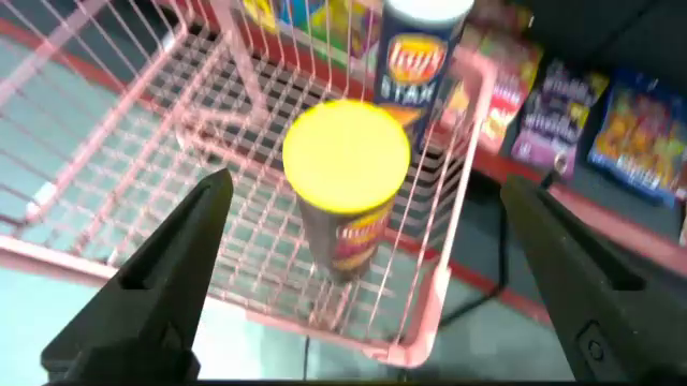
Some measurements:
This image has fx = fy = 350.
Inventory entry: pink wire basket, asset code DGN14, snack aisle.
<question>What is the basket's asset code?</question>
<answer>The basket's asset code is DGN14.</answer>
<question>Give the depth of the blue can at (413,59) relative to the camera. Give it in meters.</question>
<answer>0.284 m</answer>
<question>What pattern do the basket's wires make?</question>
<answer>A crisscross grid</answer>
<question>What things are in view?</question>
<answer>Pink wire basket, two canisters, snack packets, gripper fingers</answer>
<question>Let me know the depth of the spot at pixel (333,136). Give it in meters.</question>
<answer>0.202 m</answer>
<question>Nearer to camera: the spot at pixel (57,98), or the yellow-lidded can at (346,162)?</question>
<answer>the yellow-lidded can at (346,162)</answer>
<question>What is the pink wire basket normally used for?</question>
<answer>It is used for holding and carrying items.</answer>
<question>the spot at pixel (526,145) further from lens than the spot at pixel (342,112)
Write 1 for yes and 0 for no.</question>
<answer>1</answer>
